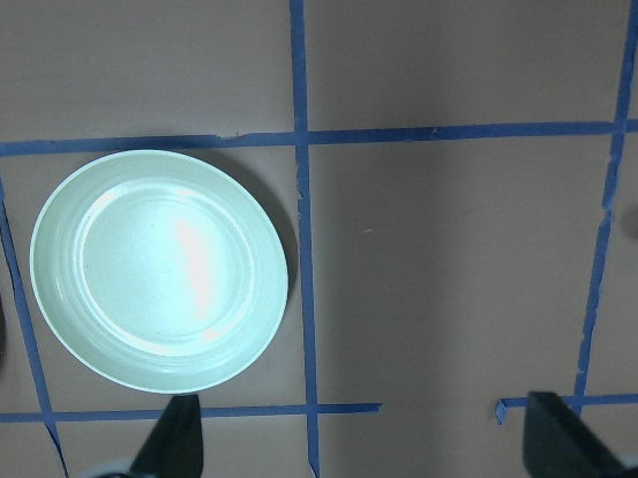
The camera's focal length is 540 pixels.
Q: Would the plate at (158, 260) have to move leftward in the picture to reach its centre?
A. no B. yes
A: A. no
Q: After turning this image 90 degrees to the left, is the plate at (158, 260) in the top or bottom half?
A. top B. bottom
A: B. bottom
